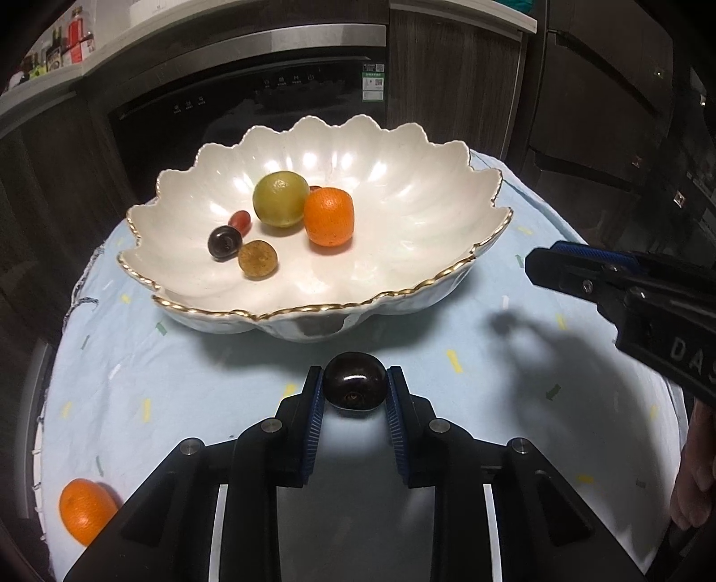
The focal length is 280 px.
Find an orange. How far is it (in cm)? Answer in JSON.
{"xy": [329, 217], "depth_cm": 17.4}
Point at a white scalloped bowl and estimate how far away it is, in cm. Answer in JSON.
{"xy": [426, 213], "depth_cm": 21.7}
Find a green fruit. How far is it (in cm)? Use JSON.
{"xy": [279, 193], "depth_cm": 18.7}
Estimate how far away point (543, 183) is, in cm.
48.8
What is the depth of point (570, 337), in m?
0.149
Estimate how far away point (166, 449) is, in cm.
11.0
